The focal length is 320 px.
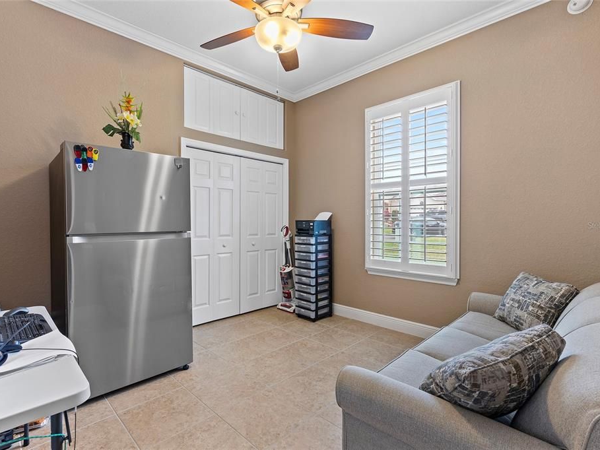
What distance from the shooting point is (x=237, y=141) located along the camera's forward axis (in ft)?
12.3

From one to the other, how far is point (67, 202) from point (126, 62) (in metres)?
1.64

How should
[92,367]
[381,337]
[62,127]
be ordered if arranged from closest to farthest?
[92,367] → [62,127] → [381,337]

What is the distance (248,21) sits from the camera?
2.73 meters

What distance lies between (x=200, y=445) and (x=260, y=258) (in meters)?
2.55

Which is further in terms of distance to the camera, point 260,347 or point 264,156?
point 264,156

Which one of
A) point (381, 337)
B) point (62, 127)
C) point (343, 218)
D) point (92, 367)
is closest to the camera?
point (92, 367)

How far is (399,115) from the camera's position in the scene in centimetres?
330

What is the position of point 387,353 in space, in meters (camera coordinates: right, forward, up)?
(0.76, 2.78, -1.12)

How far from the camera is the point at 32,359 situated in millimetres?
960

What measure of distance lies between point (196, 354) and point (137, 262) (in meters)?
1.06

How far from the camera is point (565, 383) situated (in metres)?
0.90

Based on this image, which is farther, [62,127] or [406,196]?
[406,196]

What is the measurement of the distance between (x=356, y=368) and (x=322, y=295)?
2532 mm

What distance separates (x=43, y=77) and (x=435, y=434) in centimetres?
330

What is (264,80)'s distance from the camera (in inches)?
154

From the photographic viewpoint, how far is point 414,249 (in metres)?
3.20

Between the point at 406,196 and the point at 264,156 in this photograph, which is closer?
the point at 406,196

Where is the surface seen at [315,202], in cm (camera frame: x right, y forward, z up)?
(20, 414, 30)

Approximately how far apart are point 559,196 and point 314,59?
8.43 ft

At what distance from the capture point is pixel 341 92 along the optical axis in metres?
3.84

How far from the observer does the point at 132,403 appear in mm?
2005

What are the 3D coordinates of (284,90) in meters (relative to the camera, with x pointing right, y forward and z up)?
(-0.21, 4.20, 1.79)
